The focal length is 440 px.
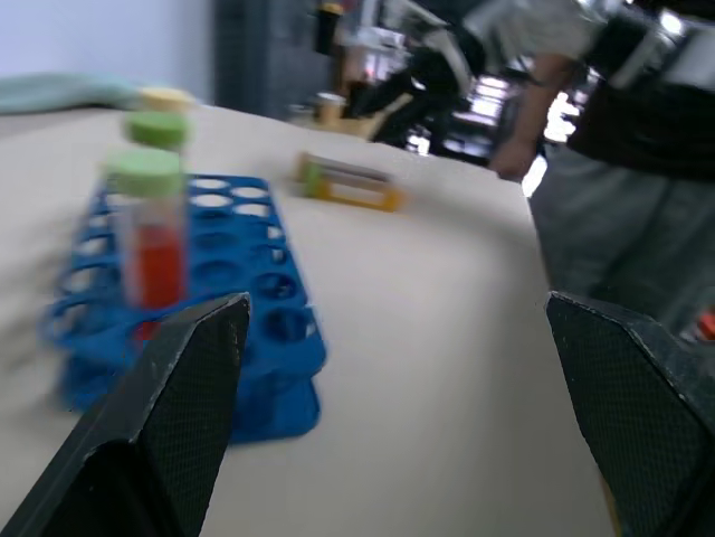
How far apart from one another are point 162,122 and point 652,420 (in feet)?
0.886

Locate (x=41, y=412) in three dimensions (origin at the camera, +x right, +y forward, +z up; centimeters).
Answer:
(-15.3, 21.1, -6.9)

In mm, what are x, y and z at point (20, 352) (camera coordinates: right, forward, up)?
(-186, 240, -46)

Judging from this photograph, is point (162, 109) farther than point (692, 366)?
Yes

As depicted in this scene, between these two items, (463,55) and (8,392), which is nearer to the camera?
(8,392)

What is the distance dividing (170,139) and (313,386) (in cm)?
16.6

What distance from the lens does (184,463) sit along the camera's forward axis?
66 millimetres

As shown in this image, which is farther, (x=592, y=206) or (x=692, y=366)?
(x=592, y=206)

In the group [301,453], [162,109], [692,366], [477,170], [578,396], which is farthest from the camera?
[477,170]

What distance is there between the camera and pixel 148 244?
211 mm

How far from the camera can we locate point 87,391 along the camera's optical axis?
0.697 ft

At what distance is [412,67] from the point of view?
17.99 inches

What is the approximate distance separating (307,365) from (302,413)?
1.42 inches

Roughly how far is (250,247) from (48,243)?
0.571 feet

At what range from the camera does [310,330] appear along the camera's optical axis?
0.229m

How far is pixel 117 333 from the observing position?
8.37 inches

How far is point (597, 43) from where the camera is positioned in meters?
0.420

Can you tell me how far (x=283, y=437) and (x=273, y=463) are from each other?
15 mm

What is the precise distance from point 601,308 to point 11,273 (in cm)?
35.8

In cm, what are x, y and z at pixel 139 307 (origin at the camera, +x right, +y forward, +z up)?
(-11.3, 22.8, -1.9)

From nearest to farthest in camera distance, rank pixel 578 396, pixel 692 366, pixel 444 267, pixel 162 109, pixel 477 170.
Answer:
pixel 692 366 < pixel 578 396 < pixel 162 109 < pixel 444 267 < pixel 477 170

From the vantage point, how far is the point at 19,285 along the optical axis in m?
0.290

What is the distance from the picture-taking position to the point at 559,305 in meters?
0.094
